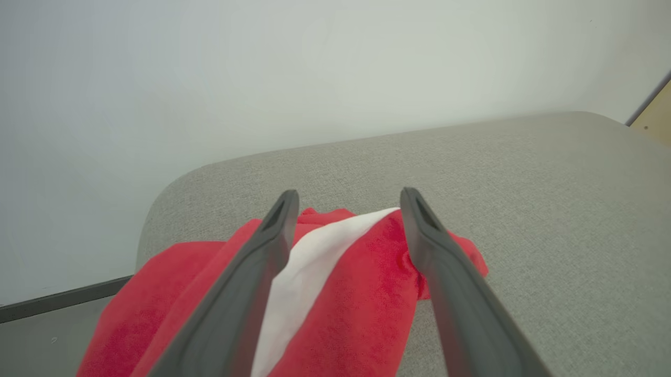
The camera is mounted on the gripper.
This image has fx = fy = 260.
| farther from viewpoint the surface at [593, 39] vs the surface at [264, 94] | surface at [593, 39] |
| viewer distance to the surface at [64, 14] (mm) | 223 |
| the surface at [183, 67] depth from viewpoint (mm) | 294 |
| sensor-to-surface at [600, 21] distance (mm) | 425 |
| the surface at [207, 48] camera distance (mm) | 287 |
